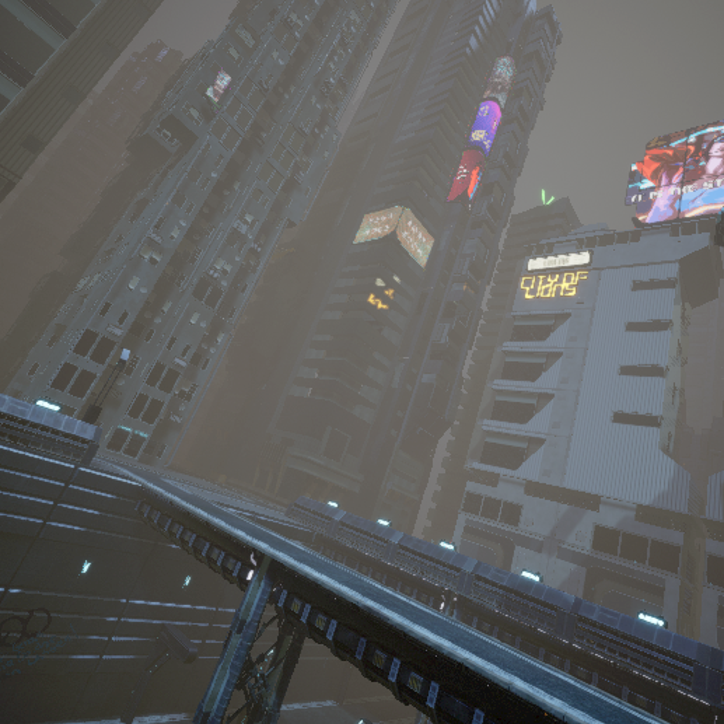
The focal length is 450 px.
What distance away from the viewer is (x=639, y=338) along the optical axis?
51.8 meters

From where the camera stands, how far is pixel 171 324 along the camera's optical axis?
42493 mm

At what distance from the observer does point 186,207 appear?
42.6m

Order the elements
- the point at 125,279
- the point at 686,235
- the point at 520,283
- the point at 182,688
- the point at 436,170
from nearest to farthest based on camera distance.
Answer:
1. the point at 182,688
2. the point at 125,279
3. the point at 686,235
4. the point at 520,283
5. the point at 436,170

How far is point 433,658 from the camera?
12.3 meters

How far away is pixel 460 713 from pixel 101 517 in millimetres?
22051

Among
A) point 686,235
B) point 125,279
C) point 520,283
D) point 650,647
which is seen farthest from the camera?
point 520,283

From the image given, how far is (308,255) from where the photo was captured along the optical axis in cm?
6906

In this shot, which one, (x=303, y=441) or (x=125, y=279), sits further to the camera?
(x=303, y=441)

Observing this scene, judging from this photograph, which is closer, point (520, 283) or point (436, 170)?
point (520, 283)

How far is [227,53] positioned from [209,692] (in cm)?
5358

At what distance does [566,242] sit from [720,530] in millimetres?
41385

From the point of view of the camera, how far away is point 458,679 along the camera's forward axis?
38.3ft

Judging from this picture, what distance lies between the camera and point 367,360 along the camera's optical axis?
6162 centimetres

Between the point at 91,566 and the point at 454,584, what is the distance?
20561 mm

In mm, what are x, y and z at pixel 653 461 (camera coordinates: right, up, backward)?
(30756, -10362, -45522)

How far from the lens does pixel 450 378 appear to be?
213 ft

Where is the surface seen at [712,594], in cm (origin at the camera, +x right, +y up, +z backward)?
(3102, -2044, -3840)

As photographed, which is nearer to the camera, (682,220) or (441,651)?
(441,651)

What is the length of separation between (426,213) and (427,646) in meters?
65.8

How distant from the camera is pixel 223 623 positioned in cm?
3167

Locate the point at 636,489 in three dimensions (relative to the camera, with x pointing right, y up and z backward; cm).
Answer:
(2881, -1321, -4549)

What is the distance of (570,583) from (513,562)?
6407 mm
